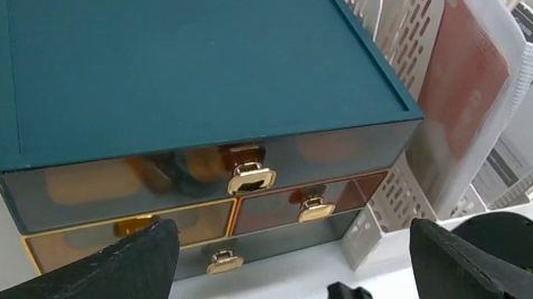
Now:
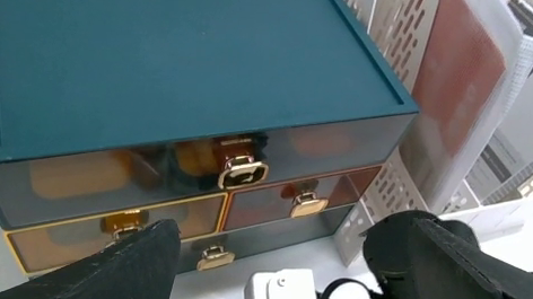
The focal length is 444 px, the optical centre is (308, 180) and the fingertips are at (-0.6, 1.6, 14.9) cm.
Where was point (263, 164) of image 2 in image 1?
[271, 170]
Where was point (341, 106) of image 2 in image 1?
[347, 113]
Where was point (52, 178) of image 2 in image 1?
[68, 185]
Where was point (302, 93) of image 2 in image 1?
[308, 100]
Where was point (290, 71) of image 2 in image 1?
[297, 79]
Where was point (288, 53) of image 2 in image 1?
[295, 62]
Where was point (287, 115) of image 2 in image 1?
[293, 123]
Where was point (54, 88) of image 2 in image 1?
[69, 98]
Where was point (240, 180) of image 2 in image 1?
[249, 186]
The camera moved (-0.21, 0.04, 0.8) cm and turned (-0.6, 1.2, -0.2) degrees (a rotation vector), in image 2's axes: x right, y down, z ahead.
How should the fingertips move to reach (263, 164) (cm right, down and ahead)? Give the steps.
Same point in image 1: (271, 170)
Lens distortion: small
Corrected for the turn = (271, 170) rotated by (0.6, -1.2, 0.2) degrees = (262, 165)
Disparity in x = 262 - 263 = -1 px, too small to triangulate
Depth ≈ 34.0 cm
Right of the camera = (x - centre x) × depth / focal length = (263 - 308) × 34.0 / 444 = -3.4 cm
Down from the camera = (y - centre y) × depth / focal length = (164 - 180) × 34.0 / 444 = -1.2 cm
Offset = (right, down, depth) - fingertips = (-3.4, -1.2, 34.0) - (-0.6, 1.6, 14.9) = (-2.8, -2.8, 19.1) cm
Between the fingers? no
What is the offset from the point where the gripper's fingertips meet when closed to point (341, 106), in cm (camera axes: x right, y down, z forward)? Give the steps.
Same point in image 1: (347, 113)
Lens distortion: small
Corrected for the turn = (347, 113) rotated by (0.6, -1.2, 0.2) degrees = (338, 108)
Disparity in x = 338 - 341 = -3 px, too small to triangulate
Depth ≈ 36.2 cm
Right of the camera = (x - centre x) × depth / focal length = (341 - 308) × 36.2 / 444 = 2.7 cm
Down from the camera = (y - centre y) × depth / focal length = (106 - 180) × 36.2 / 444 = -6.0 cm
Offset = (right, down, depth) - fingertips = (2.7, -6.0, 36.2) - (-0.6, 1.6, 14.9) = (3.3, -7.6, 21.3) cm
Between the fingers? no
